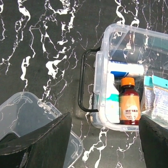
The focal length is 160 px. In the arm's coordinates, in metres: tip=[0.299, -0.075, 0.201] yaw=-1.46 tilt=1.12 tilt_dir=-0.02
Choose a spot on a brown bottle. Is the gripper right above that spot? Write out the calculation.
Brown bottle: pixel (128, 103)
Where the gripper would land: (82, 127)
Error right in the picture ≈ 0.085 m
Error up in the picture ≈ 0.047 m
Picture right, in the arm's axes = (cos(yaw), sin(yaw)) = (cos(-1.46), sin(-1.46)) = (0.111, -0.994)
Picture up, in the arm's axes = (-sin(yaw), cos(yaw)) = (0.994, 0.111)
Move = error right × picture right + error up × picture up = 0.085 × (0.111, -0.994) + 0.047 × (0.994, 0.111) = (0.056, -0.079) m
Goal = tip + move = (0.299, -0.075) + (0.056, -0.079) = (0.355, -0.154) m
Length of the move = √(0.056² + (-0.079)²) = 0.097 m
Lined up (within 0.02 m)? 0.097 ≥ 0.02, so no
